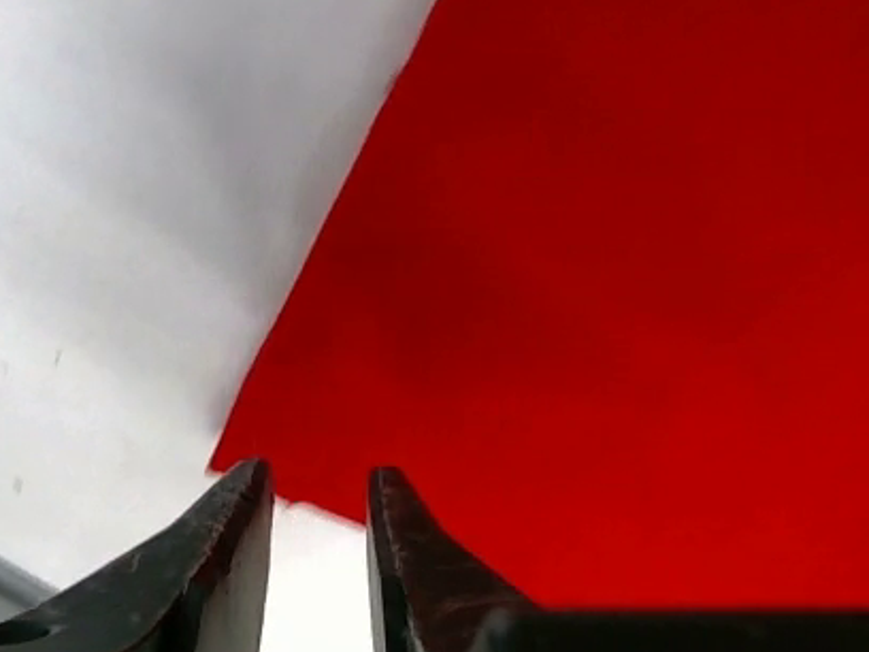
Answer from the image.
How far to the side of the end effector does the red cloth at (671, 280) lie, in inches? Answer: 2.3 in right
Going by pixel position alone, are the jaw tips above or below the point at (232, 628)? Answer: above
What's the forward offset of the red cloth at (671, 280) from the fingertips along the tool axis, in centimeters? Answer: approximately 1.6 cm
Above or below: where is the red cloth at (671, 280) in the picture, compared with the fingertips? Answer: above
